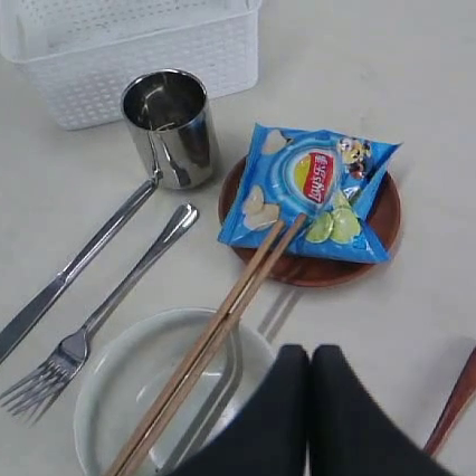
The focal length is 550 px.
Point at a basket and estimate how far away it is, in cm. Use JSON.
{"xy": [79, 49], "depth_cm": 45.4}
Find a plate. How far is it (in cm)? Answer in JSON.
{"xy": [295, 270], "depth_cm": 42.6}
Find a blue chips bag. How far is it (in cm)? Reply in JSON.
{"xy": [321, 173], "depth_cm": 43.0}
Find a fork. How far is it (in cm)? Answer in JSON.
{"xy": [40, 388], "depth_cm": 39.7}
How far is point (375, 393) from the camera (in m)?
0.391
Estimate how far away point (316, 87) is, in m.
0.545
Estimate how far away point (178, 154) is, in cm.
44.1
